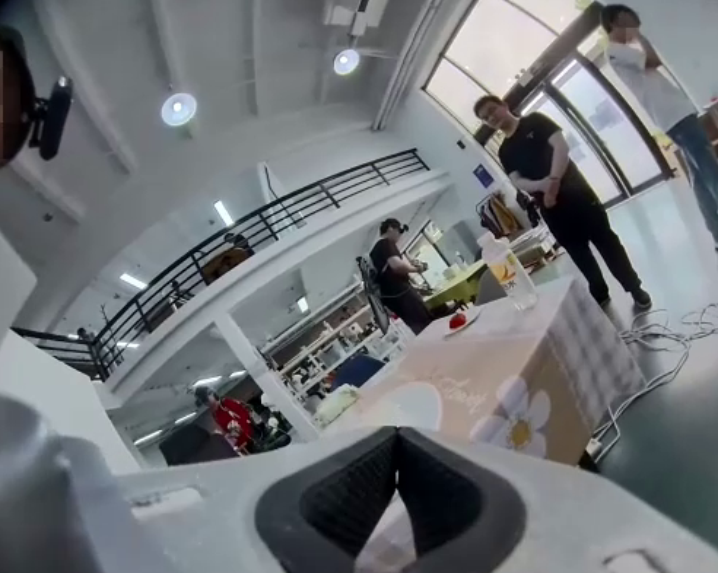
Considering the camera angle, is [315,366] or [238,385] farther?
[238,385]

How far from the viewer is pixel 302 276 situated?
4271 mm

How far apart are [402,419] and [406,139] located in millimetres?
6099

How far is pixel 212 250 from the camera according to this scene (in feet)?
11.609

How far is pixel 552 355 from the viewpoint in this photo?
26.9cm

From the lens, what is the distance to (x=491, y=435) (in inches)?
8.40

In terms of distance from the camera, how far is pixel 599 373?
280 mm

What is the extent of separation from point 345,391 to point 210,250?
12.756 ft

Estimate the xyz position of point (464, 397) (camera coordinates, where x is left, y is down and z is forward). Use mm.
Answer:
(-168, 179, 302)

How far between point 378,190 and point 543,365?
14.018 ft

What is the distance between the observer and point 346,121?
4900mm

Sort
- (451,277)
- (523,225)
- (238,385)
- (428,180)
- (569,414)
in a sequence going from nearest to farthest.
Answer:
(569,414) → (451,277) → (523,225) → (428,180) → (238,385)

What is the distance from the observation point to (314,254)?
3587mm

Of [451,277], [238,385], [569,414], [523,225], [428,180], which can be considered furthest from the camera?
[238,385]

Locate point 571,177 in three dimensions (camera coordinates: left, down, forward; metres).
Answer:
(-1.135, -0.669, 0.847)

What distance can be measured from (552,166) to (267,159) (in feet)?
16.583

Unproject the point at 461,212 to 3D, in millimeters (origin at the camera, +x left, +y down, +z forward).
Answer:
(-2318, -1790, 4710)

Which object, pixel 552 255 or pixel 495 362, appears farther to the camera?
pixel 552 255

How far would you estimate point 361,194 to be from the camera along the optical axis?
4.217 metres

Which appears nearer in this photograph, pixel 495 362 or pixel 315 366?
pixel 495 362

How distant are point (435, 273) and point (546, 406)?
628.7 cm

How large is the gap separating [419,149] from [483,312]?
549.5 centimetres

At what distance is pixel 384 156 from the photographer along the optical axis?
15.692 feet
